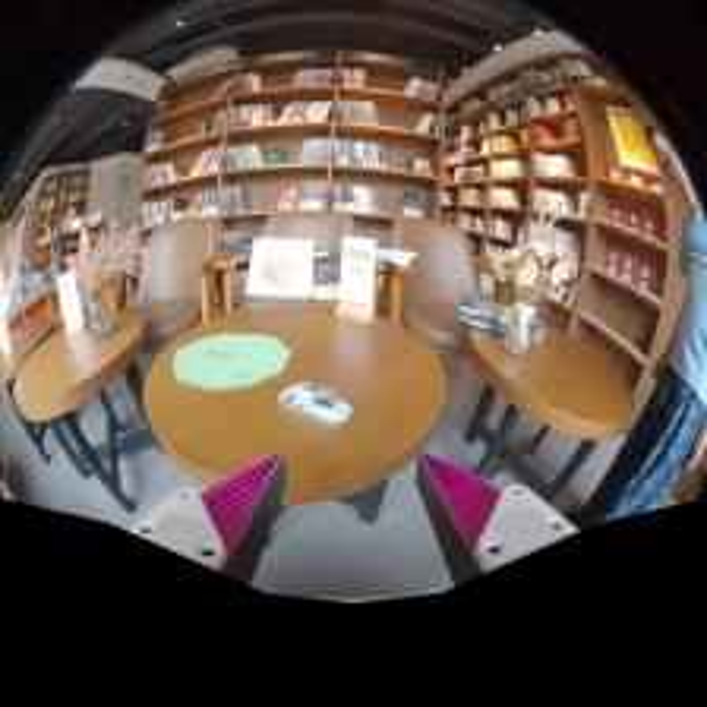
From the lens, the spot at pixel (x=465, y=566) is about six centimetres away.
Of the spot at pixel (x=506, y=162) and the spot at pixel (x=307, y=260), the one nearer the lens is the spot at pixel (x=307, y=260).
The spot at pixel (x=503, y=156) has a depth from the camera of two hundred fifteen centimetres.
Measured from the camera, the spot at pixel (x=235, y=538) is seven centimetres away.
